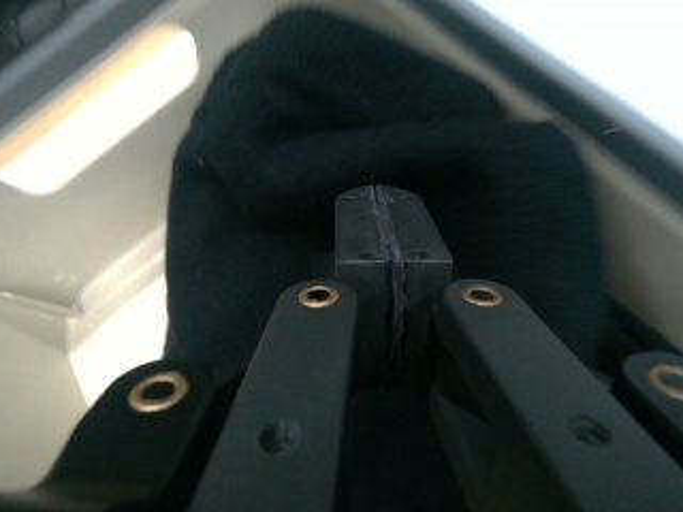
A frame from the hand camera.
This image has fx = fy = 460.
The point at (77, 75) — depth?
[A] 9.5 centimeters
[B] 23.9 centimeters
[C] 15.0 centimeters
C
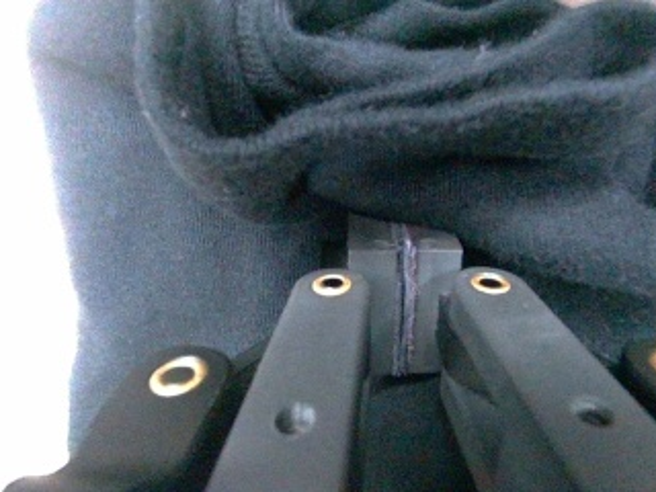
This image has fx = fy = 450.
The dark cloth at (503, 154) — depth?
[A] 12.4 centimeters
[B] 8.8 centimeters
B
